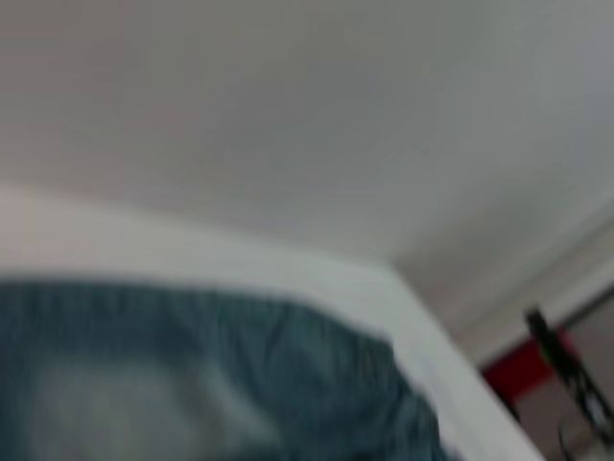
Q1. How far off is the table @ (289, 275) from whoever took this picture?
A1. Approximately 612mm

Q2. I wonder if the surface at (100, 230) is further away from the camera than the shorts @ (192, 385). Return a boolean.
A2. True

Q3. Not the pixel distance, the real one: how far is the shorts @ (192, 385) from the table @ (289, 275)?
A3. Approximately 254mm

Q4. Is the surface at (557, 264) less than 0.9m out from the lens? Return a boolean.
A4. False

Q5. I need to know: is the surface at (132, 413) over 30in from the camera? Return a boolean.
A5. False

